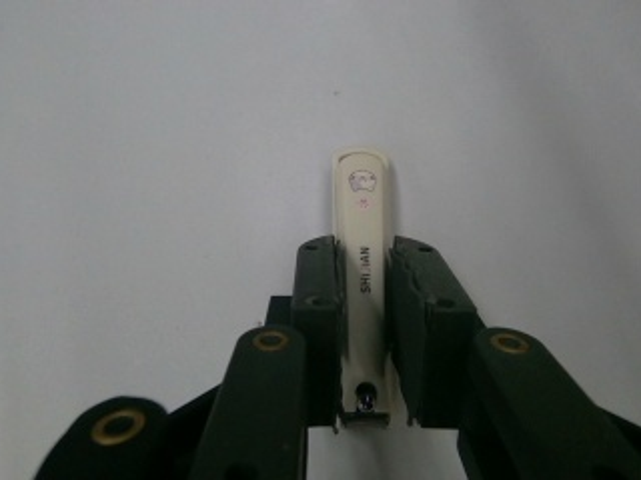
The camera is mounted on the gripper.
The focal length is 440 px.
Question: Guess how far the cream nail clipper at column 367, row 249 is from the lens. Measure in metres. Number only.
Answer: 0.088

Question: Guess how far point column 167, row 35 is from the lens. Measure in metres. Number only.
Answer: 0.146

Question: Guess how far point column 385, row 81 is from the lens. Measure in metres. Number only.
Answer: 0.134

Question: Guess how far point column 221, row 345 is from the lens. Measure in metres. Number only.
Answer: 0.112

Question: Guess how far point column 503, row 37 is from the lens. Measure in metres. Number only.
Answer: 0.136

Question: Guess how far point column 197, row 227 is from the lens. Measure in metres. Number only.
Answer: 0.123

